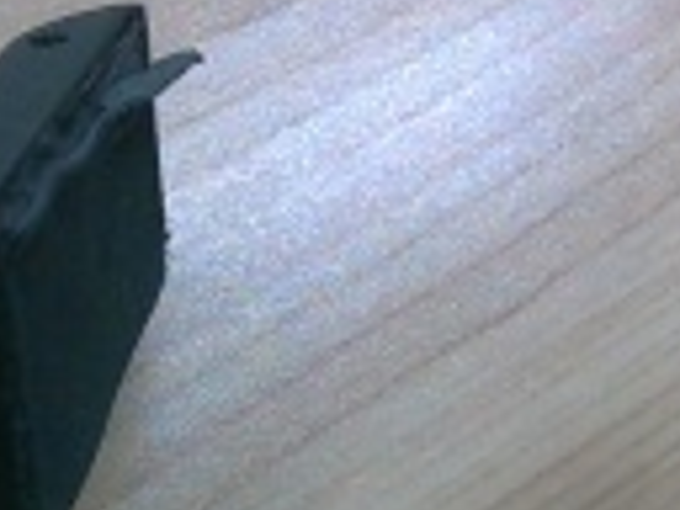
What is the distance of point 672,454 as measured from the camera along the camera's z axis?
0.415 feet

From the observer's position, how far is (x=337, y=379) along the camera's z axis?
0.397 feet

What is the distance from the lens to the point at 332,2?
0.451ft

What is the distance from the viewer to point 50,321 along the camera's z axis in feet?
0.242

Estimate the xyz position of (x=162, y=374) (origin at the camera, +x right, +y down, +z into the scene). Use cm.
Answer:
(-1.7, 1.1, 11.7)

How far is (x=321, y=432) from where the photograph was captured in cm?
11.9

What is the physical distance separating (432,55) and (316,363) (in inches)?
1.62

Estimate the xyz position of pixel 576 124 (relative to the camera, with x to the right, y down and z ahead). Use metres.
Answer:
(0.029, -0.016, 0.139)

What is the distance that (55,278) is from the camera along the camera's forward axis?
0.075 m

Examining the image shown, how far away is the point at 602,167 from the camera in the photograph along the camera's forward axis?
0.138 meters

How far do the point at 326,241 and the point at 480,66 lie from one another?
3.1cm

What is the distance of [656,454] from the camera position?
0.126 metres

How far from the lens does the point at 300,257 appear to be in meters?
0.125

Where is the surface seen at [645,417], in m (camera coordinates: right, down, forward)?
(0.034, 0.018, 0.127)
